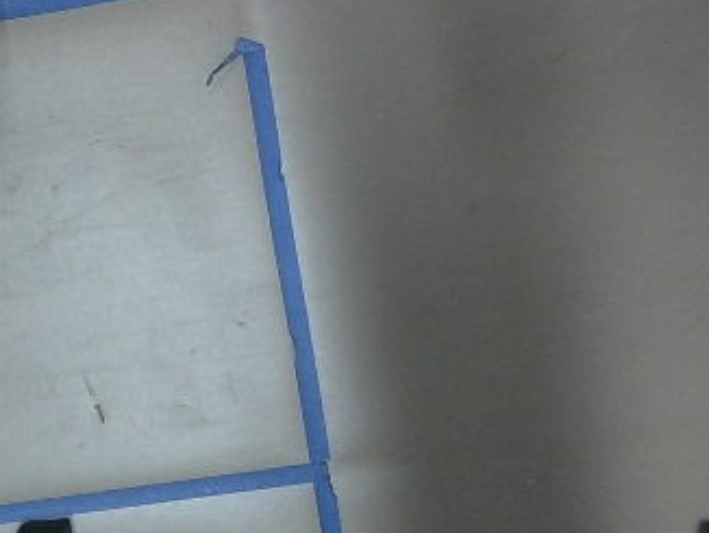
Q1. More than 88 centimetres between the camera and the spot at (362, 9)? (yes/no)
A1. No

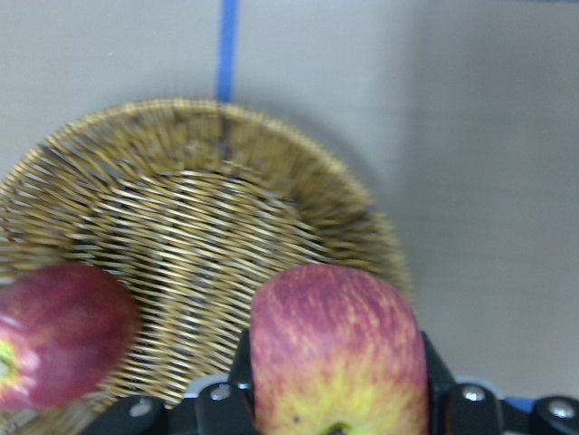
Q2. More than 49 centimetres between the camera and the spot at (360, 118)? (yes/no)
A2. No

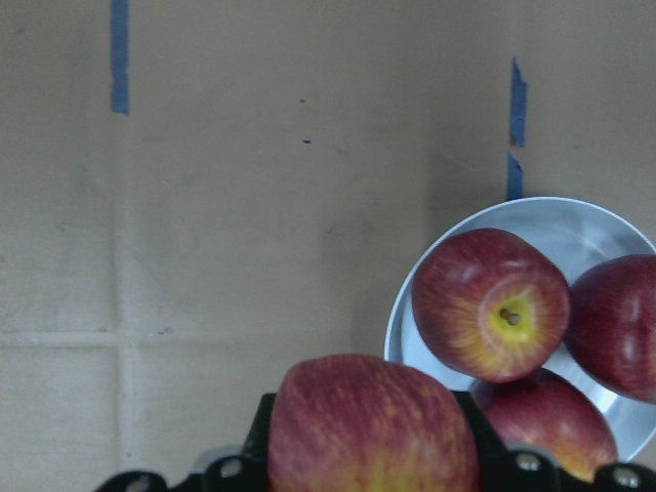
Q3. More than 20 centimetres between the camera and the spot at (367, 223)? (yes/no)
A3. Yes

